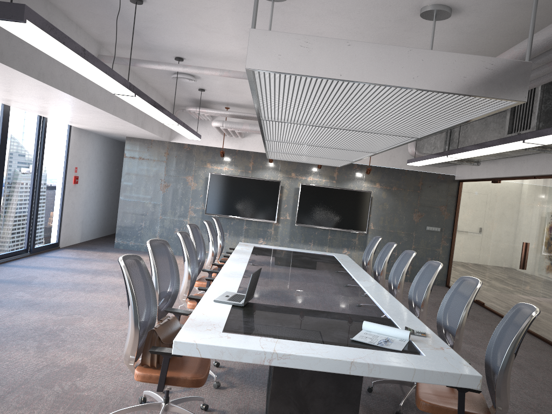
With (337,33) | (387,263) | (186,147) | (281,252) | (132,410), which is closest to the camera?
(132,410)

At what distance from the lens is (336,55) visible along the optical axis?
2.30 metres

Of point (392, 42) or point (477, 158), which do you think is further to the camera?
point (477, 158)

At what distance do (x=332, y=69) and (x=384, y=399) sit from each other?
314 cm

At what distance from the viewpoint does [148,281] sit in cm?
342

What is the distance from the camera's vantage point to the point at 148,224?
10.8 meters

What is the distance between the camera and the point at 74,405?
11.4ft

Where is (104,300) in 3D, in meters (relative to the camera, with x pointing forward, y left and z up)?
(6.39, 2.29, -1.25)

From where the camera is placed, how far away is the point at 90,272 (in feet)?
26.3

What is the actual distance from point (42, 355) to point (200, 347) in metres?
2.23

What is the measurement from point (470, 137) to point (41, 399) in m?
7.01

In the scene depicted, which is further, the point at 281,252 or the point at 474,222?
the point at 474,222

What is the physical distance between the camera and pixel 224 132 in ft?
32.6

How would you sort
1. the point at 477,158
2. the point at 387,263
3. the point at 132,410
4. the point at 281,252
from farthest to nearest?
1. the point at 477,158
2. the point at 281,252
3. the point at 387,263
4. the point at 132,410

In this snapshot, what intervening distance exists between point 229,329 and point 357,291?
7.27ft

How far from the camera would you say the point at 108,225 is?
12.9 metres

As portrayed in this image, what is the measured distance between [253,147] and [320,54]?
28.0ft

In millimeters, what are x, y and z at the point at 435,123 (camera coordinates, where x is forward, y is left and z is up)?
(3302, -1104, 575)

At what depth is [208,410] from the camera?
12.0 ft

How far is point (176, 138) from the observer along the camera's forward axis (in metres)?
10.8

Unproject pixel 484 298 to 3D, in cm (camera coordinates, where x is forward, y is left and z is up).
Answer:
(899, -392, -173)

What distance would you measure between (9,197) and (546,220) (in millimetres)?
8643

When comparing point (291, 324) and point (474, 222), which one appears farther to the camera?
point (474, 222)
